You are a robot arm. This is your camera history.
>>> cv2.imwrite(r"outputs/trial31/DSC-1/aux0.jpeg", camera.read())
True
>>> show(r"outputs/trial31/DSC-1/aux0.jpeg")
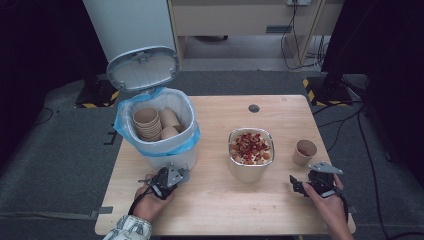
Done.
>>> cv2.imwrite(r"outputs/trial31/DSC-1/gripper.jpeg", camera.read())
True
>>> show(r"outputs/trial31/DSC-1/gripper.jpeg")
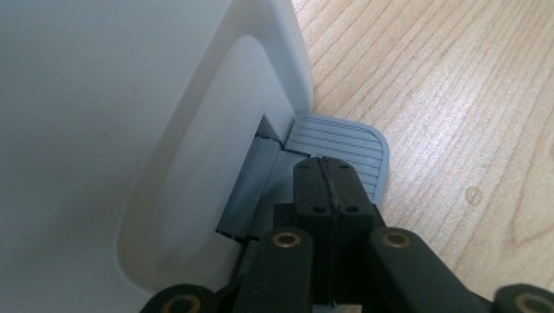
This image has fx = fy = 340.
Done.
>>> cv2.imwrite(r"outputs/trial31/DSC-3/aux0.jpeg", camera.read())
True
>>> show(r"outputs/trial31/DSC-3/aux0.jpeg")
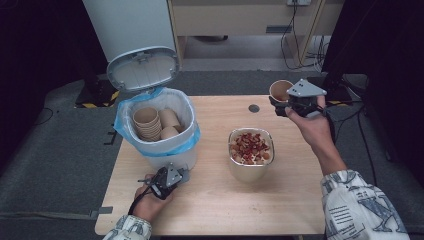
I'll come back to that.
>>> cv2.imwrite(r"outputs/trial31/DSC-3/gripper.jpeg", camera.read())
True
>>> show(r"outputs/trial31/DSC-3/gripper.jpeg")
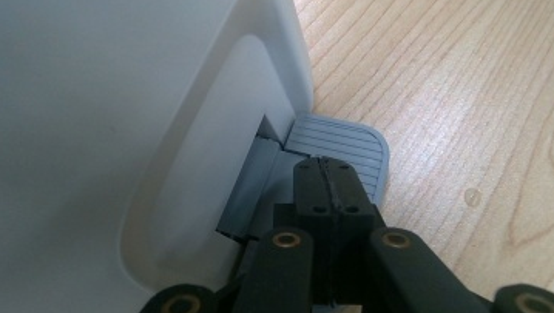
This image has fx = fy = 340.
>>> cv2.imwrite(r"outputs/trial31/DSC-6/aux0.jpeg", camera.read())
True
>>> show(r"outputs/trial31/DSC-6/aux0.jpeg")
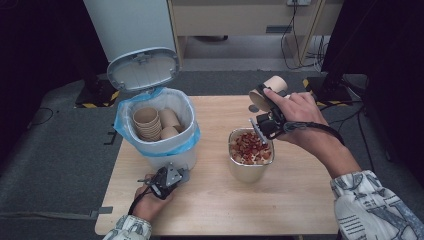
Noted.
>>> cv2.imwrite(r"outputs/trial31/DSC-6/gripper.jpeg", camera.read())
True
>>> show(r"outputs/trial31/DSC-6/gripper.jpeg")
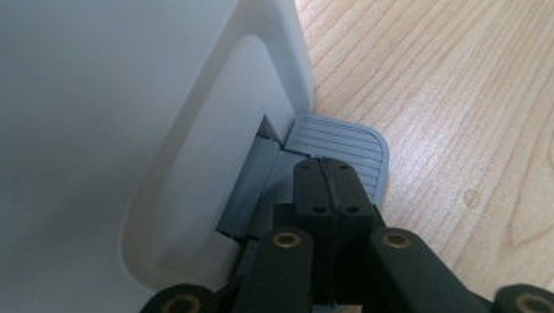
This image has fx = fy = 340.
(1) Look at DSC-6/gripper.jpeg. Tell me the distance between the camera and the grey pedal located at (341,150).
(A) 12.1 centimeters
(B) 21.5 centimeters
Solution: (A)
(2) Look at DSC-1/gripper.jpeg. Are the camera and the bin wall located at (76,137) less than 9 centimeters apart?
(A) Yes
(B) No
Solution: (A)
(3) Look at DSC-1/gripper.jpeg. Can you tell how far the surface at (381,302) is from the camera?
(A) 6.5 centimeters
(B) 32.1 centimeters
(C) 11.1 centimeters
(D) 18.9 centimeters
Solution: (A)
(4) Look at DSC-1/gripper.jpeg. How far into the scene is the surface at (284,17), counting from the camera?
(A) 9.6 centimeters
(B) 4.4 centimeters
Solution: (A)
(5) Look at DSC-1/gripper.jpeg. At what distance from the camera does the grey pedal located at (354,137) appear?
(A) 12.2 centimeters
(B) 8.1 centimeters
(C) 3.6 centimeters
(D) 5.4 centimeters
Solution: (A)
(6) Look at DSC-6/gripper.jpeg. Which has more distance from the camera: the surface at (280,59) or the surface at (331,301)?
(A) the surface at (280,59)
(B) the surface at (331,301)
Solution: (A)
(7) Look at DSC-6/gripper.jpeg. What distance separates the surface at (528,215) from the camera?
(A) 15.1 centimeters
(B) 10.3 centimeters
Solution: (B)
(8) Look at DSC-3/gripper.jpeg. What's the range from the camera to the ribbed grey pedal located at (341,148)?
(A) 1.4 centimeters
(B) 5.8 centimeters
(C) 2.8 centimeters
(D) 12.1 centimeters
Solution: (D)
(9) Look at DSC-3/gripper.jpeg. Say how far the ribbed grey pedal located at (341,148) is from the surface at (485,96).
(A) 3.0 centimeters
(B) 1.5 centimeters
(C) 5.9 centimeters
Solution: (C)
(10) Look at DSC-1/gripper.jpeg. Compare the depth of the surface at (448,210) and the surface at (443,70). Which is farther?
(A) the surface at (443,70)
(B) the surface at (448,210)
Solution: (A)
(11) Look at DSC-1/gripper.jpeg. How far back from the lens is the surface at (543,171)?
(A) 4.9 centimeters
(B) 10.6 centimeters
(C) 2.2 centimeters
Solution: (B)
